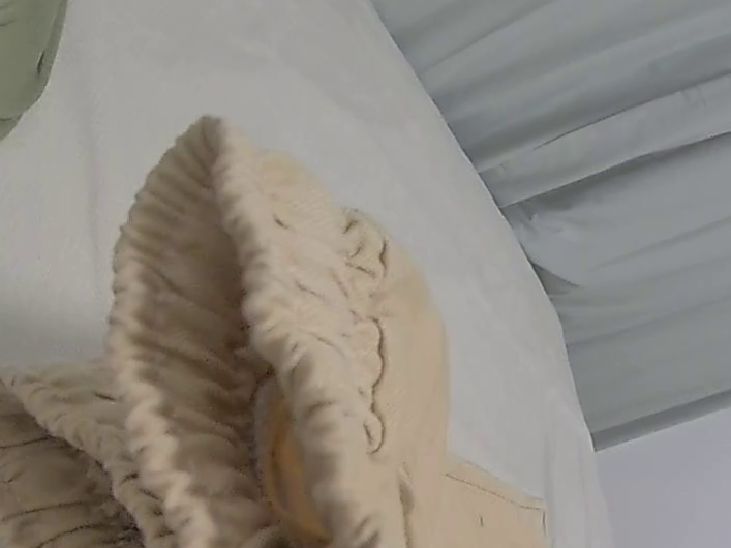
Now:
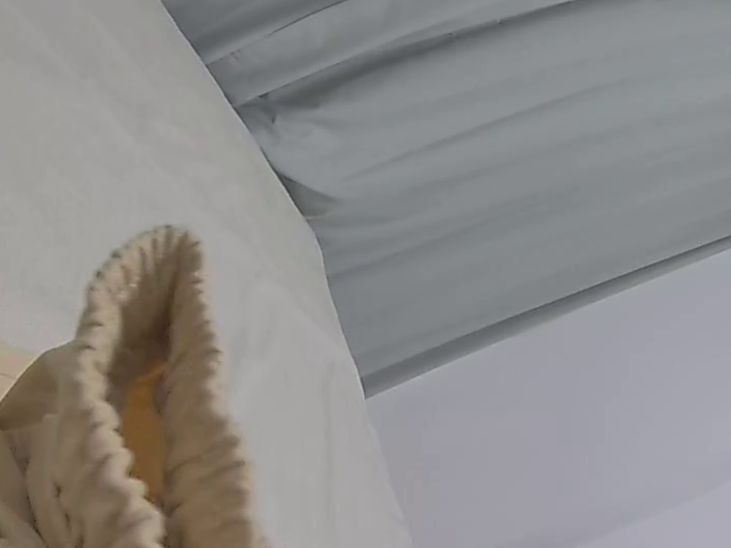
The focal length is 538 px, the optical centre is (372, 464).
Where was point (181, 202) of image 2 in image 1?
[508, 340]
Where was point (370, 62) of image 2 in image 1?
[616, 168]
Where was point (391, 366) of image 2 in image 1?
[616, 426]
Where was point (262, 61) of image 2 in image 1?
[525, 171]
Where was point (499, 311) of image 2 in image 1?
[718, 384]
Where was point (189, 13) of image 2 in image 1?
[463, 129]
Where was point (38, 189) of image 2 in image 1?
[474, 376]
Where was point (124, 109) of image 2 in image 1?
[474, 272]
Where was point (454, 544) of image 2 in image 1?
out of view
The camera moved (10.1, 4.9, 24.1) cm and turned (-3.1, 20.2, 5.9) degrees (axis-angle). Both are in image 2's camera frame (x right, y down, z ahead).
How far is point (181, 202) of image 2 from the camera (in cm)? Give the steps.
In image 1: (508, 340)
Lens distortion: too large to triangulate
Depth ≈ 49.8 cm
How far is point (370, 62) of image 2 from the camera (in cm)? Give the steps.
In image 1: (616, 168)
Lens distortion: too large to triangulate
Depth ≈ 105.2 cm
